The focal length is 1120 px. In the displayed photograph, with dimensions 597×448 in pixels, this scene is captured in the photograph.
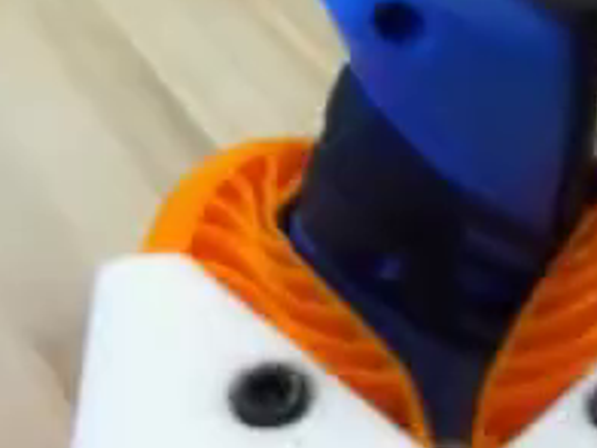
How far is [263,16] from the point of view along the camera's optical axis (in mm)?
761

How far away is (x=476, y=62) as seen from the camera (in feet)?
0.489

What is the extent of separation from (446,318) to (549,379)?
0.097ft

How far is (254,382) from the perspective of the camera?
0.428 feet

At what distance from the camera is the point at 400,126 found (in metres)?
0.156

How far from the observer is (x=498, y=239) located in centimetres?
15.8

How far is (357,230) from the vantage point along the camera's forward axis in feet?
0.539

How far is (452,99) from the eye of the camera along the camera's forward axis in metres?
0.152

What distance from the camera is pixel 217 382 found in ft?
0.430

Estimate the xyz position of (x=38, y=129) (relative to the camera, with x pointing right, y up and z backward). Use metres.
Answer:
(-0.150, 0.056, -0.669)

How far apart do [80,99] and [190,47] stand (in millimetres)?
84

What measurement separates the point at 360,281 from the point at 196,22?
0.610m

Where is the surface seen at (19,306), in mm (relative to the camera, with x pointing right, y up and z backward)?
(-133, -38, -568)

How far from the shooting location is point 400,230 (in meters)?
0.162

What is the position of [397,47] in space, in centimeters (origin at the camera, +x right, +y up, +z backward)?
(1.4, 2.4, -15.2)
